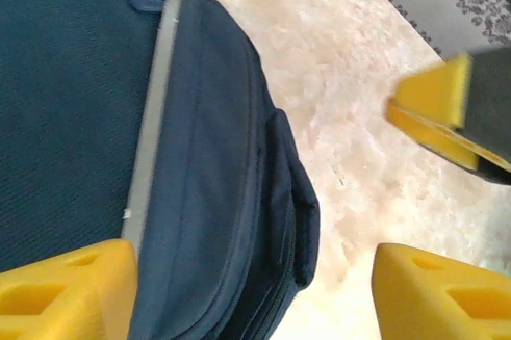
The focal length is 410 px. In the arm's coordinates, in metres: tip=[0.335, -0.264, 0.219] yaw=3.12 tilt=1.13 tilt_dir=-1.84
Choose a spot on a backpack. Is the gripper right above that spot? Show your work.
Backpack: pixel (99, 107)
Spot straight below the gripper: (126, 327)
Error right in the image ≈ -0.035 m
Error up in the image ≈ 0.106 m
Image right, in the arm's axes = (cos(yaw), sin(yaw)) = (cos(3.12), sin(3.12)) = (-1.000, 0.022)
Image up, in the arm's axes = (-sin(yaw), cos(yaw)) = (-0.022, -1.000)
Move = error right × image right + error up × image up = -0.035 × (-1.000, 0.022) + 0.106 × (-0.022, -1.000) = (0.033, -0.107) m
Goal = tip + move = (0.335, -0.264) + (0.033, -0.107) = (0.368, -0.371) m
Length of the move = √(0.033² + (-0.107)²) = 0.112 m
Lined up (within 0.02 m)? 0.112 ≥ 0.02, so no
